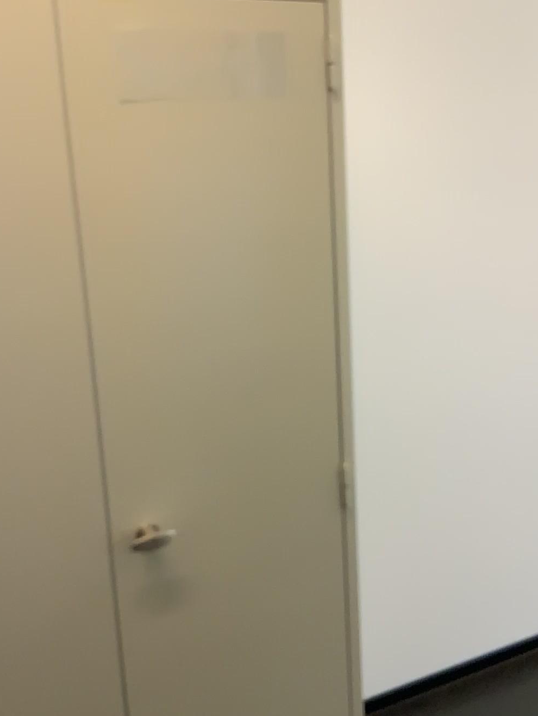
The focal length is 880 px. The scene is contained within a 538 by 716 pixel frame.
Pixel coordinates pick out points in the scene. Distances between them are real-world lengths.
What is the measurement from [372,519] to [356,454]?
0.21m

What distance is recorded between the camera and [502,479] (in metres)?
2.62

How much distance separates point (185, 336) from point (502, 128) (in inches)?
51.0

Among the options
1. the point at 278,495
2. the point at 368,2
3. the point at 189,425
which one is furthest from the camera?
the point at 368,2

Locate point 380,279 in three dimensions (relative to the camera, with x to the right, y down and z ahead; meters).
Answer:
(0.29, -0.20, 2.28)

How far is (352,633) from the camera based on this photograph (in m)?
1.92

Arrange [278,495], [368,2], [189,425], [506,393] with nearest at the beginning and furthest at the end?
[189,425] < [278,495] < [368,2] < [506,393]

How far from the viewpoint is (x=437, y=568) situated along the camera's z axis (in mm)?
2565

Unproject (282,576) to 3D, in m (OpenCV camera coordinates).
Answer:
(0.03, 0.43, 1.72)

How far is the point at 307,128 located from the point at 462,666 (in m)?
1.84

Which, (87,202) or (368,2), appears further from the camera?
(368,2)

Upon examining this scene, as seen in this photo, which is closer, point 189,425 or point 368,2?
point 189,425

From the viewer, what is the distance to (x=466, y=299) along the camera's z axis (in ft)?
7.96

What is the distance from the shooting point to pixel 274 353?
1619mm

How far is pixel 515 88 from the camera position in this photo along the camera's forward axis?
237cm

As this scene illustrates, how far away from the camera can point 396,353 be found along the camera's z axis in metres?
2.35

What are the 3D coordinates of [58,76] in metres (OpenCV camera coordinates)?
(-0.32, -0.43, 1.36)

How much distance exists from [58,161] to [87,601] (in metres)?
0.74

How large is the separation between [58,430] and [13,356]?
143 mm

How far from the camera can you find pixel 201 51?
1452 millimetres

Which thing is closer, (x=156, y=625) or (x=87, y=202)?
(x=87, y=202)

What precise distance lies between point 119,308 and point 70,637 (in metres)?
0.58

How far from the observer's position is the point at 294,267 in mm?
1606
